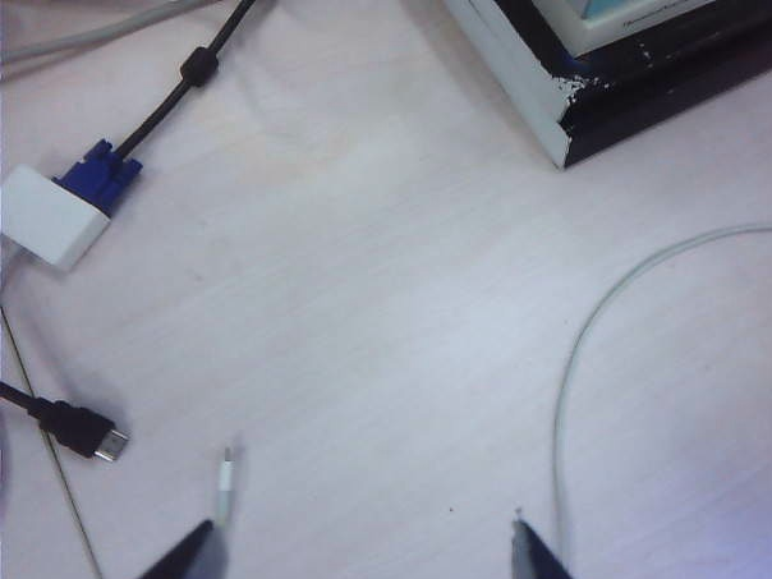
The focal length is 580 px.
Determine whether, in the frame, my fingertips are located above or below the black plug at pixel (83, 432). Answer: below
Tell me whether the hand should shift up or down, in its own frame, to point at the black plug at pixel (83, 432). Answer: down
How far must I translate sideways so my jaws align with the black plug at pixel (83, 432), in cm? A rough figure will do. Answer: 16 left
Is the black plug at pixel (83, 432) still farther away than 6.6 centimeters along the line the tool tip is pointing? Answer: yes
